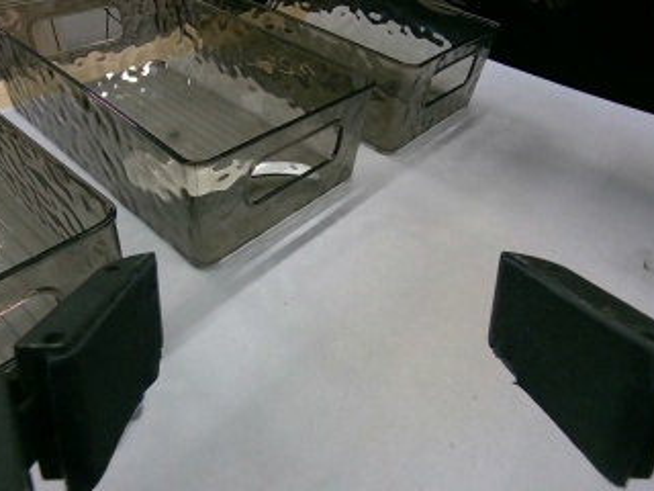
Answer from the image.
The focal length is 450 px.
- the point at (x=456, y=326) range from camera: 26 centimetres
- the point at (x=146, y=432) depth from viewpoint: 19 centimetres
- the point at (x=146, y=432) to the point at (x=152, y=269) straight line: 13 centimetres
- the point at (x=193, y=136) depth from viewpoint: 35 centimetres
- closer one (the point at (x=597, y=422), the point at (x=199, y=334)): The point at (x=597, y=422)
